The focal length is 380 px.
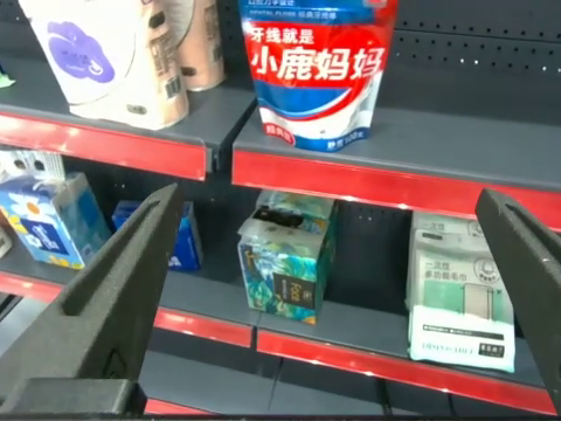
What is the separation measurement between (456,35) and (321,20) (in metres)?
0.33

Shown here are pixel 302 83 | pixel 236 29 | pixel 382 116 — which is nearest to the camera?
pixel 302 83

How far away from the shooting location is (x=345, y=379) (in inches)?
36.43

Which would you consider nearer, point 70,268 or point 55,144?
point 55,144

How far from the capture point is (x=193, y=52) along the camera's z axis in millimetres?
505

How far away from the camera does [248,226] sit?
0.62m

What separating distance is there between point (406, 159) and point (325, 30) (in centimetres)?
15.7

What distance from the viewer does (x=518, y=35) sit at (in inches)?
22.02

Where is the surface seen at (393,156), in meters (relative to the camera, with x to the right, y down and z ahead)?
(0.126, -0.060, 0.424)

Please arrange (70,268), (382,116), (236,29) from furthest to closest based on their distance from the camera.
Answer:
1. (70,268)
2. (236,29)
3. (382,116)

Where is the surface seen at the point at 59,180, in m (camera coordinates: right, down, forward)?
(-0.390, -0.052, 0.701)

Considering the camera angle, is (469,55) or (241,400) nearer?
(469,55)

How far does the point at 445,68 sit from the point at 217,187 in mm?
501

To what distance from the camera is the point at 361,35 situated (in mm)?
369

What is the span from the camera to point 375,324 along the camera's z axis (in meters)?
0.70

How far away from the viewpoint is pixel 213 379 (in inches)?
37.19

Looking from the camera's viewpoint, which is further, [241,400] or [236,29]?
[241,400]

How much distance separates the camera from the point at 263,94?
42.4cm

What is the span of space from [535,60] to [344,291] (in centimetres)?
50.8

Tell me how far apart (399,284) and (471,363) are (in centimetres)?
19.4

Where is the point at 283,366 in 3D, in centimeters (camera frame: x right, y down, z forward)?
(0.8, 39.2, 95.6)

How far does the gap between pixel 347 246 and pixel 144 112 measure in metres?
0.52

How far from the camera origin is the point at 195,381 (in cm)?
94.2
